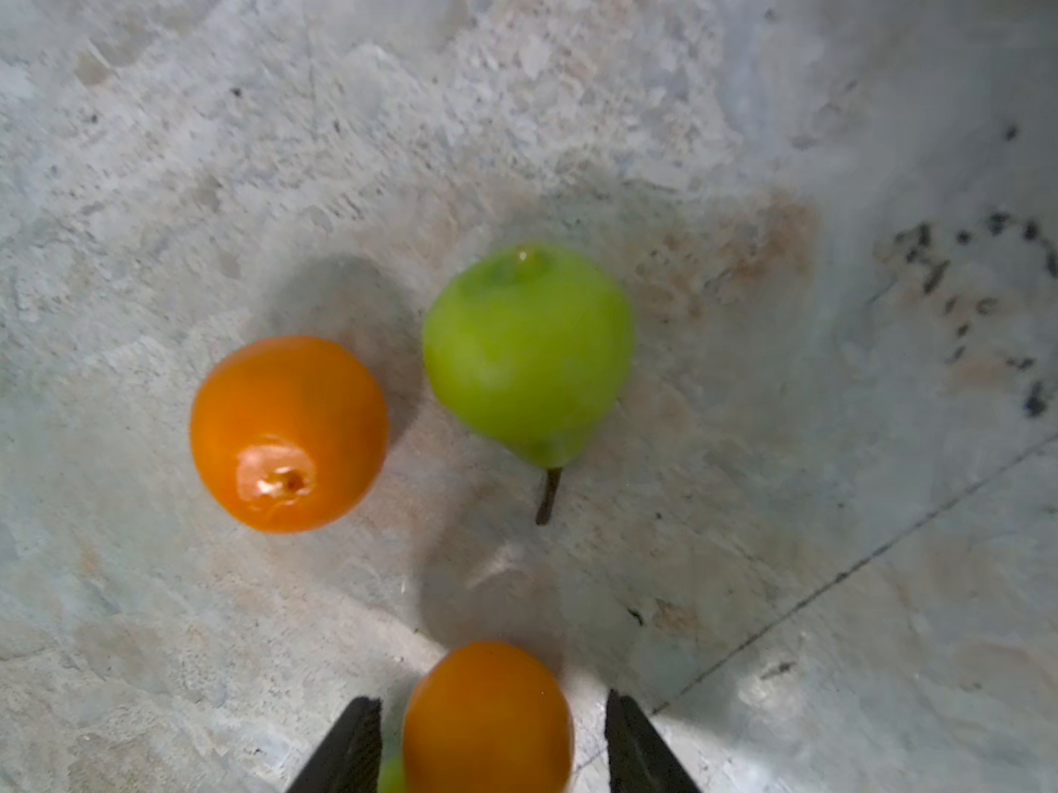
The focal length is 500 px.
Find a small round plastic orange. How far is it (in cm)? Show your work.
Position in the image: (490, 716)
Opposite edges: (403, 750), (573, 750)
Size in pixels = 573 - 403 = 170 px
Physical size ≈ 2.9 cm
Depth = focal length × physical size / size in pixels = 500 × 2.9 / 170 = 8.5 cm
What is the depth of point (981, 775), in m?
0.086
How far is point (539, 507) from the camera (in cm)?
9.6
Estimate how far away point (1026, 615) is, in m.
0.078
